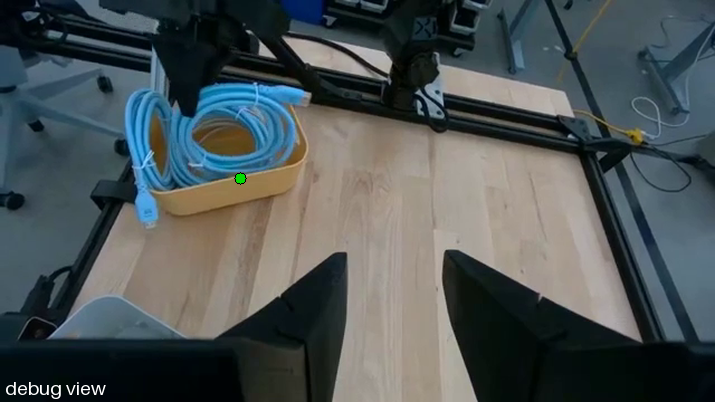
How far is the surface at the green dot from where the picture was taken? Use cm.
About 43.7 centimetres.

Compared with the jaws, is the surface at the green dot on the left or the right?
Left.

